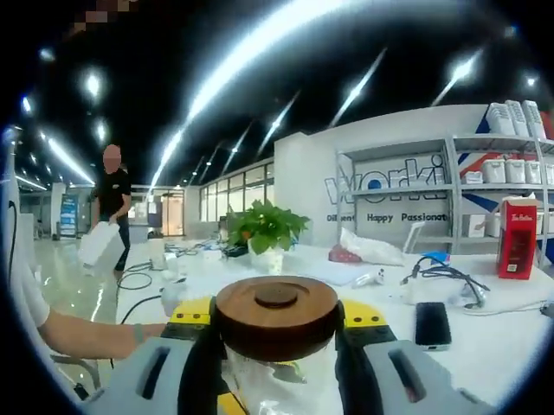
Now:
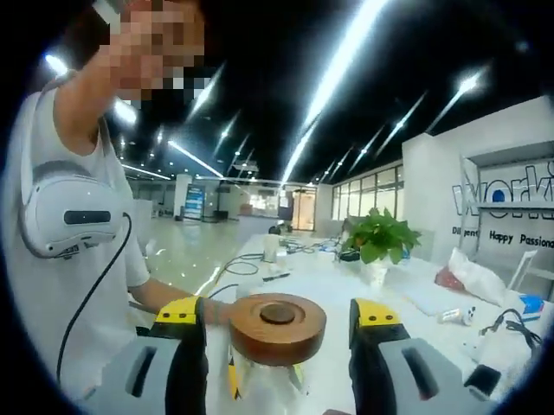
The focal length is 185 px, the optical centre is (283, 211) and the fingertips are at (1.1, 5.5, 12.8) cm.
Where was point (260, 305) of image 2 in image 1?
[252, 291]
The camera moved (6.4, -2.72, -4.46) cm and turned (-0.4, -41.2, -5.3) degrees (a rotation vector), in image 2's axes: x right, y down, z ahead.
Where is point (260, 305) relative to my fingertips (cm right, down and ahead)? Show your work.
Same point in image 1: (252, 291)
Lens distortion: small
Corrected for the turn = (252, 291) rotated by (0.4, 41.2, 5.3) degrees = (388, 304)
Disparity in x = 388 − 260 = 128 px
Pixels from centre = 388 − 283 = 105 px
Depth = (focal length × move right − pixels from centre × move ahead) ÷ disparity = (185 × 6.4 − 105 × (-4.46)) ÷ 128 = (1184 − (-468.3)) ÷ 128 = 1652.3 ÷ 128 = 12.9 cm
Right of the camera ≈ -1.8 cm
Down from the camera ≈ 7.3 cm
Offset = (right, down, depth) − fingertips = (-1.8, 7.3, 12.9) − (1.1, 5.5, 12.8) = (-2.9, 1.8, 0.1) cm
Between the fingers? maybe
